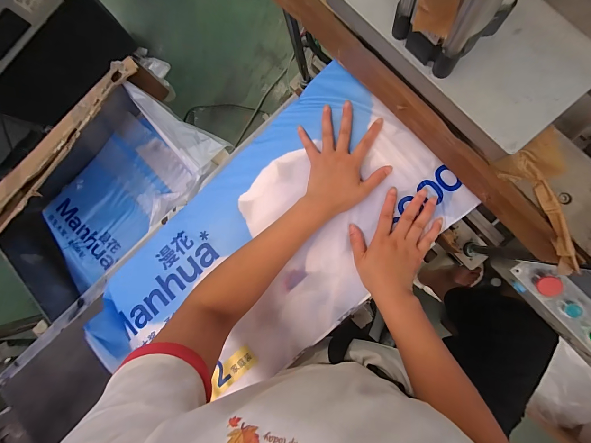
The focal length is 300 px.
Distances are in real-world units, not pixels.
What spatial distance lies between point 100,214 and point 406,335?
0.837 meters

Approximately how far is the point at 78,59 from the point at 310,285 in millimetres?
1774

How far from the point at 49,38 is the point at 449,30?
181.5 centimetres

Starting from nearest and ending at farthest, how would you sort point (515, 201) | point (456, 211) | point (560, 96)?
point (560, 96), point (515, 201), point (456, 211)

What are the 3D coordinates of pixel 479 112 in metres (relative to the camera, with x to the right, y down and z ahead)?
(0.144, -0.086, 0.228)

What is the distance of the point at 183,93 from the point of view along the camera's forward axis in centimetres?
168.8

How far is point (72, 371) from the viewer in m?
0.701

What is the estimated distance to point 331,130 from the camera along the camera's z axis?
461 mm

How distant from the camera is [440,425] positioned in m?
0.255

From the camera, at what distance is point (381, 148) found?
1.491 feet

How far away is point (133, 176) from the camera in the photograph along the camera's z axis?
2.722 feet

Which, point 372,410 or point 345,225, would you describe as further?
point 345,225

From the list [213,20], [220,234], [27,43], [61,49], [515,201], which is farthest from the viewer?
[213,20]

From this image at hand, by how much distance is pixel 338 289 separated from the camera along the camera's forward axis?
0.463 m

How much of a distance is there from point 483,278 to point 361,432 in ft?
3.667

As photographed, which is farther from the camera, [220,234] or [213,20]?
[213,20]

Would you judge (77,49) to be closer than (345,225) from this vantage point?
No

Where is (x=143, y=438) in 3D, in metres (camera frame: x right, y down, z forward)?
(-0.109, 0.155, 0.213)

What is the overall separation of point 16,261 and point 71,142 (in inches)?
14.18

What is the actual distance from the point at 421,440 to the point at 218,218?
39.8 centimetres

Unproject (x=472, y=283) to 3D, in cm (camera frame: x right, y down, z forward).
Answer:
(68.3, 24.0, 112.8)

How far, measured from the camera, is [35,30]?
1282 mm

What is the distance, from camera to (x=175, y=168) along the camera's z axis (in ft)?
2.617
